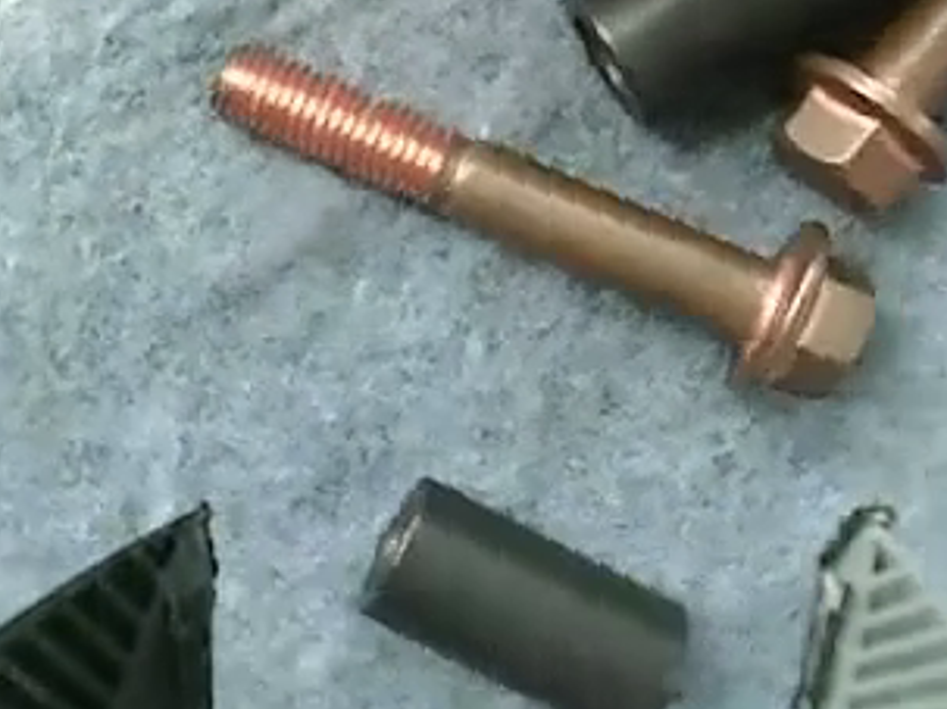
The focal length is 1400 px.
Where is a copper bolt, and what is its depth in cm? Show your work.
Pixel: (795, 310)
Edges: (260, 137), (871, 330)
Apparent size = sqrt((871 - 260)^2 + (330 - 137)^2) = 641 px
True size ≈ 7.2 cm
Distance from the camera = focal length * true size / apparent size = 1400 * 7.2 / 641 = 15.7 cm
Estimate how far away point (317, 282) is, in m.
0.169
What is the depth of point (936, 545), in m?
0.166
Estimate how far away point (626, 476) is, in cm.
16.9
